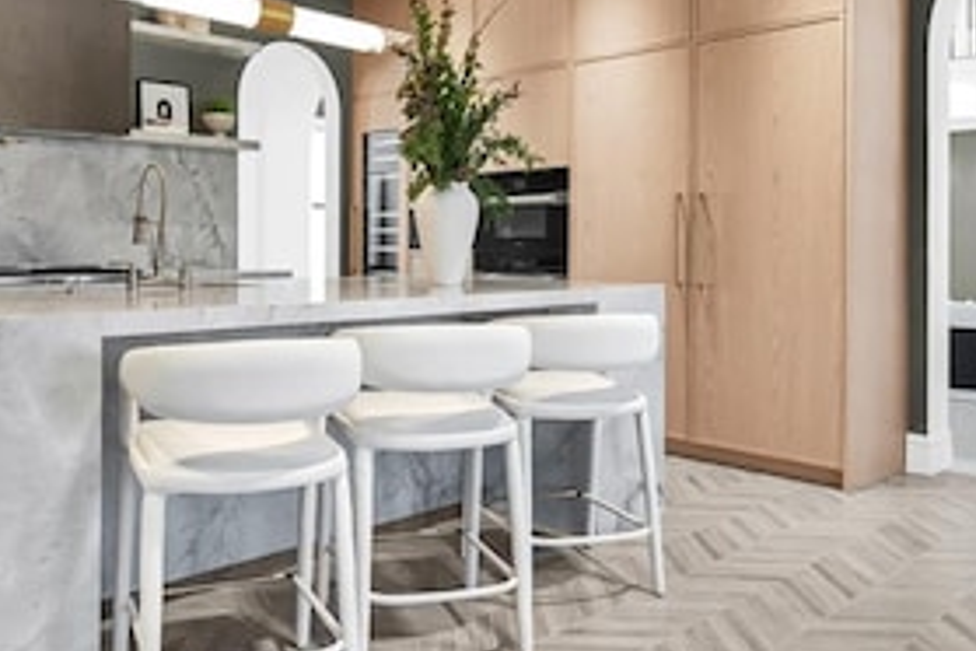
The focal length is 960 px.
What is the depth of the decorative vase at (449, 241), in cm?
312.1
